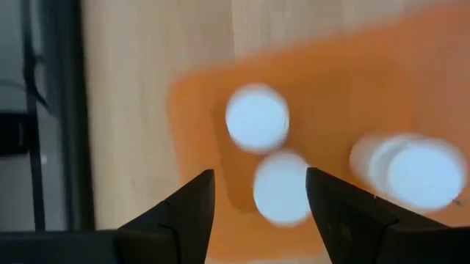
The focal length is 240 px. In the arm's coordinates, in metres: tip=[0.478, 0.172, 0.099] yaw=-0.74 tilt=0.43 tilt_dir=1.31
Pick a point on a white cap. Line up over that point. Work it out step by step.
White cap: pixel (257, 113)
Where the gripper would land: (271, 160)
Error right in the picture ≈ -0.004 m
Error up in the picture ≈ 0.032 m
Picture right, in the arm's axes = (cos(yaw), sin(yaw)) = (cos(-0.74), sin(-0.74)) = (0.738, -0.674)
Picture up, in the arm's axes = (-sin(yaw), cos(yaw)) = (0.674, 0.738)
Move = error right × picture right + error up × picture up = -0.004 × (0.738, -0.674) + 0.032 × (0.674, 0.738) = (0.019, 0.026) m
Target = tip + move = (0.478, 0.172) + (0.019, 0.026) = (0.497, 0.198) m
Distance to move = √(0.019² + 0.026²) = 0.032 m
Lined up to begin with (within 0.02 m)? 0.032 ≥ 0.02, so no
